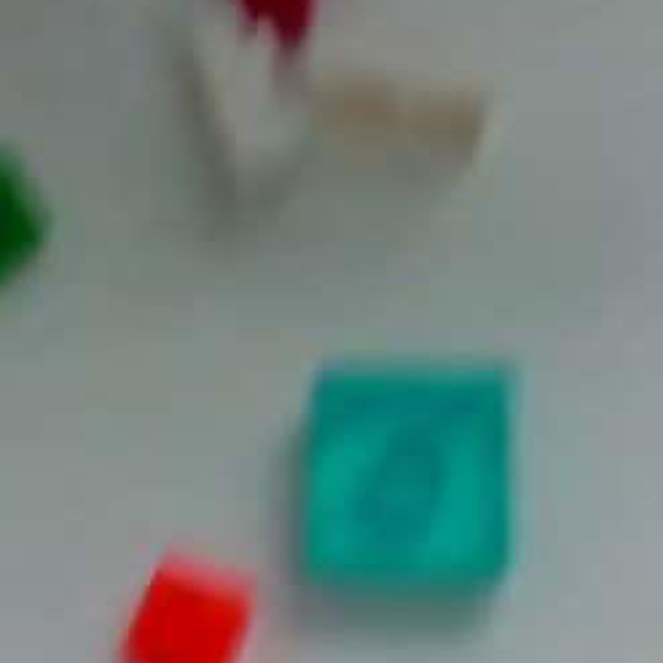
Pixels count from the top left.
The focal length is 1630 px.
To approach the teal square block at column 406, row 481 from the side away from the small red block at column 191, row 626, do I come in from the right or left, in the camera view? Right
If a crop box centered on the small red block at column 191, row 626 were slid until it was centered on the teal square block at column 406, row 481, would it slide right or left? Right
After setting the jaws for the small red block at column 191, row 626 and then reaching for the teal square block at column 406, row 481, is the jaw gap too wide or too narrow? Too narrow
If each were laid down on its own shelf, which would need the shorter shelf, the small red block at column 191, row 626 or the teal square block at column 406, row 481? The small red block
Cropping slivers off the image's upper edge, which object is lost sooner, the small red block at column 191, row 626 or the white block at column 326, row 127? The white block
